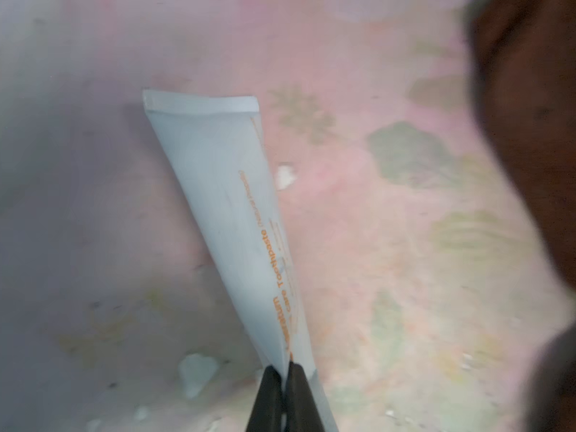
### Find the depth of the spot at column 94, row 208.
About 11.4 centimetres

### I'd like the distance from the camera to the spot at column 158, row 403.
About 11.0 centimetres

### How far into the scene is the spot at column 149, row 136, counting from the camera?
About 11.9 centimetres

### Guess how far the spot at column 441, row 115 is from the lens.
About 12.8 centimetres

